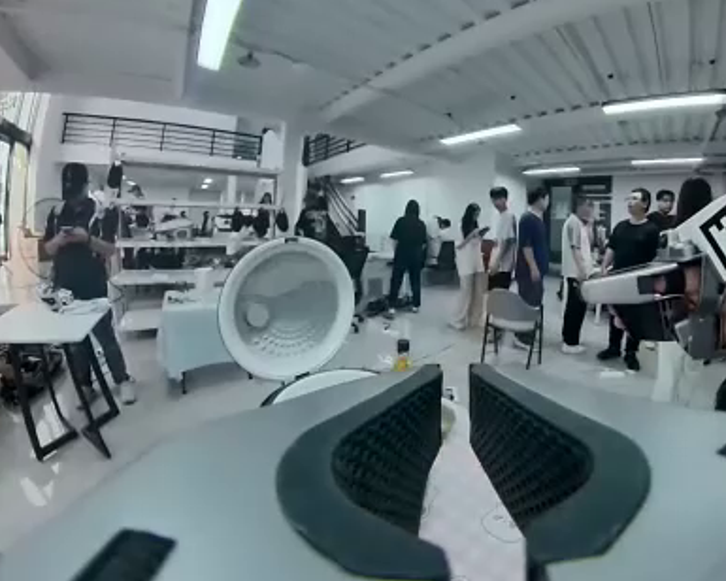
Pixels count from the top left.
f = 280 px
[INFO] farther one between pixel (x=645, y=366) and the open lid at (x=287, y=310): pixel (x=645, y=366)
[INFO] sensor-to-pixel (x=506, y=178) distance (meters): 3.85
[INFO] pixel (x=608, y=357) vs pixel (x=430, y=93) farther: pixel (x=430, y=93)
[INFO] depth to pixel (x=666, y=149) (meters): 2.42
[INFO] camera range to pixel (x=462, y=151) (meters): 4.00
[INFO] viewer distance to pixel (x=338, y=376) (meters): 0.58
